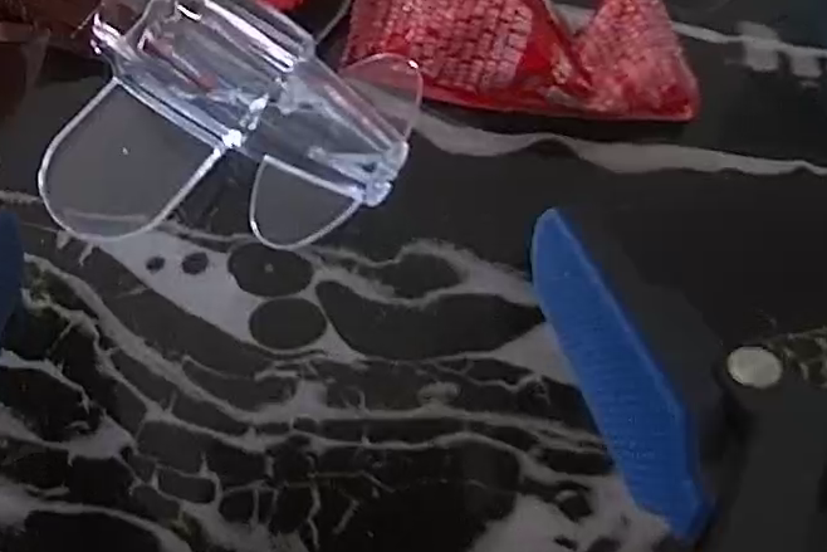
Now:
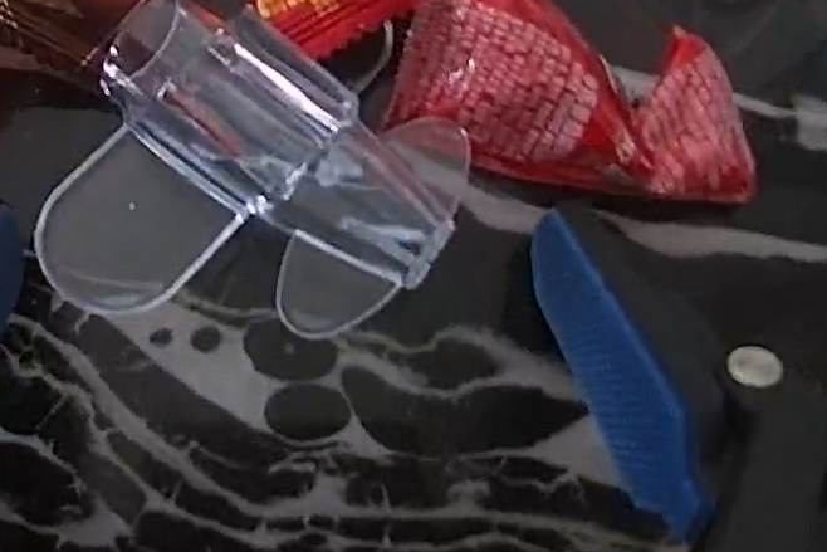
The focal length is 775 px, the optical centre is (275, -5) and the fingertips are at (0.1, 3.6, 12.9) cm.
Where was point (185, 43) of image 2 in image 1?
[165, 4]
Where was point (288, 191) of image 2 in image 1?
[255, 122]
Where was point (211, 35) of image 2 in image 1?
out of view
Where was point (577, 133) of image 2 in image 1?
[517, 59]
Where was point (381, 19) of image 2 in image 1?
out of view
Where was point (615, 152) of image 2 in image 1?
[552, 74]
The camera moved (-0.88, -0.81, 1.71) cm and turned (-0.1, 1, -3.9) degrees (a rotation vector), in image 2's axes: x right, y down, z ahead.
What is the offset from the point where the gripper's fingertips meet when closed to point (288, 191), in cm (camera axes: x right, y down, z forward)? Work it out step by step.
Same point in image 1: (255, 122)
Lens distortion: small
Without the rotation = (255, 122) rotated by (0.1, -1, 3.9) degrees = (233, 119)
Disparity in y = 119 - 191 = -72 px
Pixels from centre = 119 - (-5) = 124 px
Depth = (focal length × move down - pixels from centre × move ahead) / disparity = (775 × (-0.81) - 124 × 1.71) / (-72) = (-627.75 - 212.04) / (-72) = -839.79 / (-72) = 11.7 cm
Right of the camera = (x - centre x) × depth / focal length = (288 - 275) × 11.7 / 775 = 0.2 cm
Down from the camera = (y - centre y) × depth / focal length = (191 - (-5)) × 11.7 / 775 = 3.0 cm
Offset = (right, down, depth) - fingertips = (0.2, 3.0, 11.7) - (0.1, 3.6, 12.9) = (0.1, -0.6, -1.2) cm
Between the fingers? yes
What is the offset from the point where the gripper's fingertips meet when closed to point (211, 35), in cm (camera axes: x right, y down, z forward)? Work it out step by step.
Same point in image 1: out of view, so can't triangulate
Estimated depth ≈ 11.0 cm
Right of the camera = (x - centre x) × depth / focal length = (211 - 275) × 11.0 / 775 = -0.9 cm
Down from the camera = (y - centre y) × depth / focal length = (35 - (-5)) × 11.0 / 775 = 0.6 cm
Offset = (right, down, depth) - fingertips = (-0.9, 0.6, 11.0) - (0.1, 3.6, 12.9) = (-1.0, -3.0, -1.9) cm
Between the fingers? no
